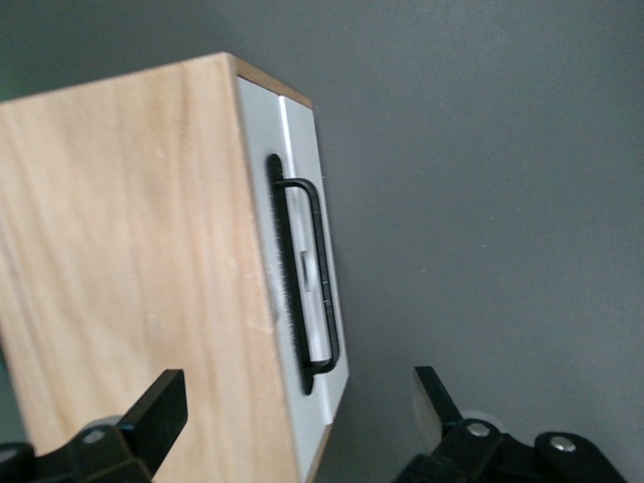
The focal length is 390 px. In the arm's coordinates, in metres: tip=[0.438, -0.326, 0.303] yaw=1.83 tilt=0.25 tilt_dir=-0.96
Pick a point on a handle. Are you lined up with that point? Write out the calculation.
Handle: pixel (324, 274)
Where the gripper would land: (376, 252)
Offset right in the image ≈ -0.025 m
Offset up in the image ≈ 0.014 m, after correcting for the viewing angle (in raw pixels, the point is below the landing spot)
Image right, in the arm's axes = (cos(yaw), sin(yaw)) = (cos(1.83), sin(1.83)) = (-0.256, 0.967)
Image up, in the arm's axes = (-sin(yaw), cos(yaw)) = (-0.967, -0.256)
Move = offset right · image right + offset up · image up = -0.025 · (-0.256, 0.967) + 0.014 · (-0.967, -0.256) = (-0.007, -0.028) m
Target = tip + move = (0.438, -0.326) + (-0.007, -0.028) = (0.431, -0.354) m
Length of the move = √((-0.007)² + (-0.028)²) = 0.029 m
Lined up (within 0.02 m)? 0.029 ≥ 0.02, so no
